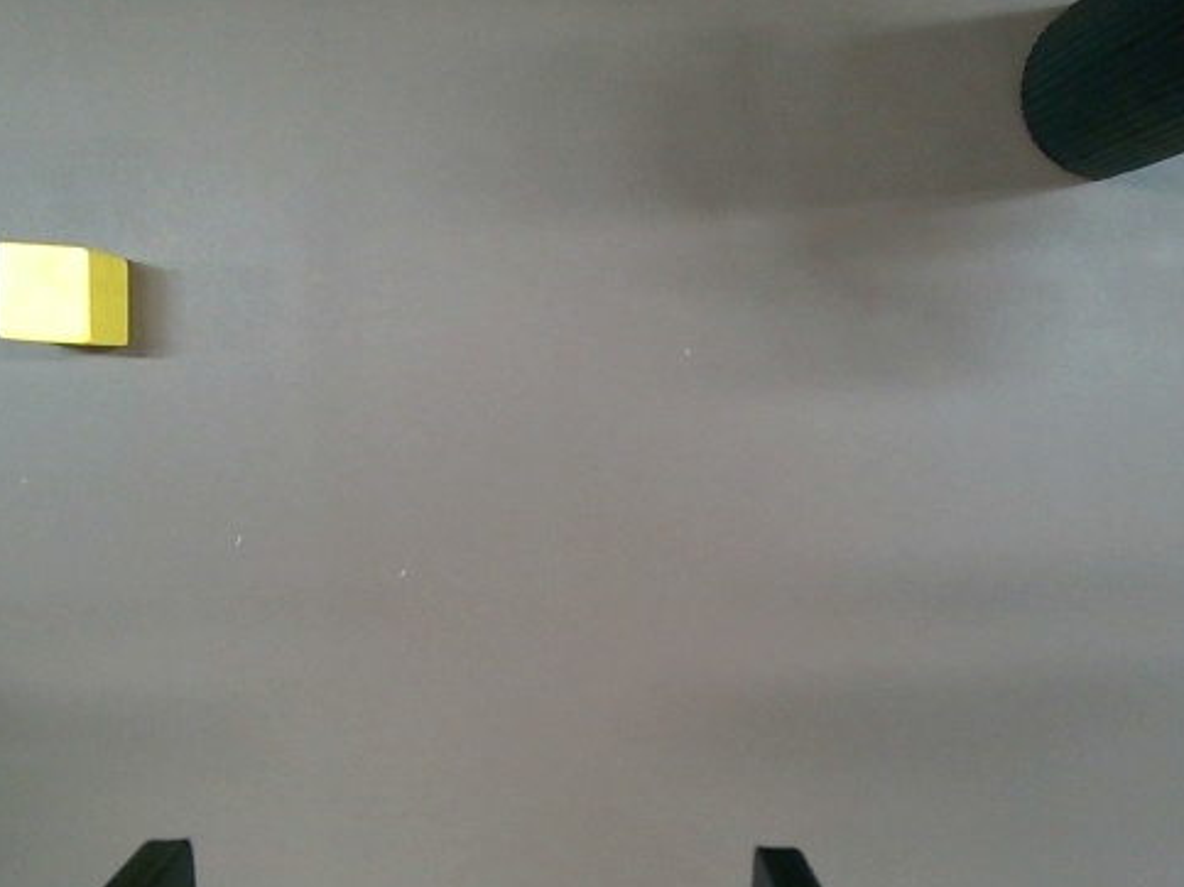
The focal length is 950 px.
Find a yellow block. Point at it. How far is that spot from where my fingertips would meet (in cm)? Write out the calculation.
Where the fingertips would meet: at (483, 870), depth ≈ 16.4 cm
Yellow block: at (57, 290), depth ≈ 48.4 cm
Ahead = object depth − fingertip depth = 48.4 − 16.4 = 32.0 cm
Right of the fingertips ≈ -24.0 cm
Down from the fingertips ≈ -18.1 cm
Total distance = √(ahead² + right² + down²) = √(32.0² + (-24.0)² + (-18.1)²) = 43.9 cm
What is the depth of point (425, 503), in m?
0.549
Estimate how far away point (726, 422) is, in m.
0.539
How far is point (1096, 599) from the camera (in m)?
0.550
